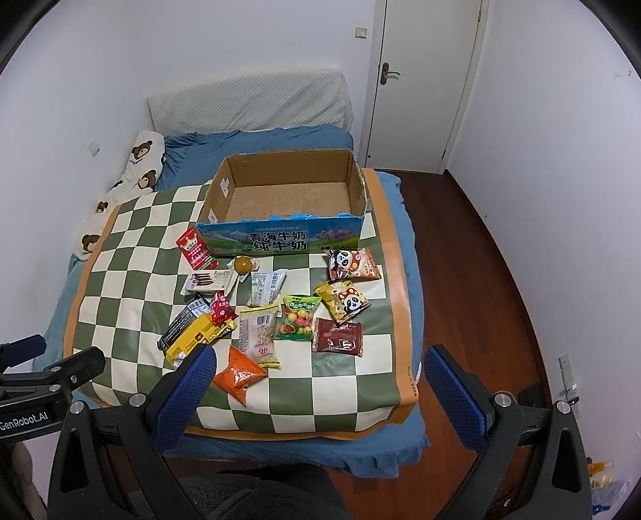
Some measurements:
**Question:** Report the depth value at the point at (398, 145). Roughly is fine.
**Answer:** The picture puts the point at (398, 145) at a depth of 188 cm.

**Question:** Is the point at (465, 186) nearer the camera than the point at (379, 443) is?
**Answer:** nope

**Question:** Is the point at (328, 379) less than 23 cm away from where the picture was taken?
**Answer:** nope

**Question:** What's the spatial distance between the point at (225, 144) and the point at (465, 186)? Roughly is fine.
**Answer:** Straight-line distance, the point at (225, 144) to the point at (465, 186): 189 cm.

**Question:** how far the point at (379, 443) from the point at (219, 134)
Roughly is fine.
**Answer:** Going straight from the point at (379, 443) to the point at (219, 134) covers 194 cm.

**Question:** In this photo, does the point at (219, 134) lie less than 360 cm from the point the shot was taken from?
**Answer:** yep

**Question:** What's the distance from my viewpoint to the point at (225, 144)? Roughly is fine.
**Answer:** The picture puts the point at (225, 144) at a depth of 147 cm.

